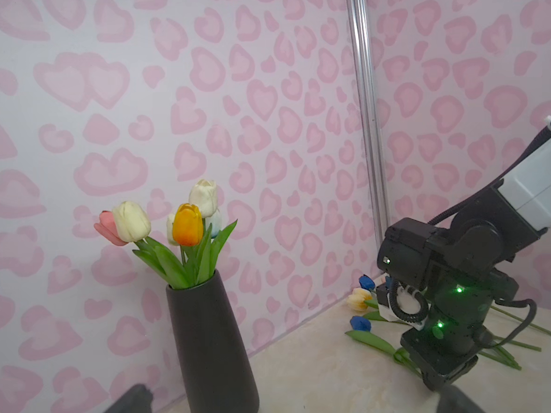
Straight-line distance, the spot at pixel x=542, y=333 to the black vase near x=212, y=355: 524 millimetres.
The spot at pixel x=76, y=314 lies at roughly 474 millimetres from the camera.
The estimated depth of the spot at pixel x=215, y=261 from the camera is 414 millimetres.
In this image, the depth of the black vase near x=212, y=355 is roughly 408 millimetres.
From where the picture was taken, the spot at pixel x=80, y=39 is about 487 millimetres away.
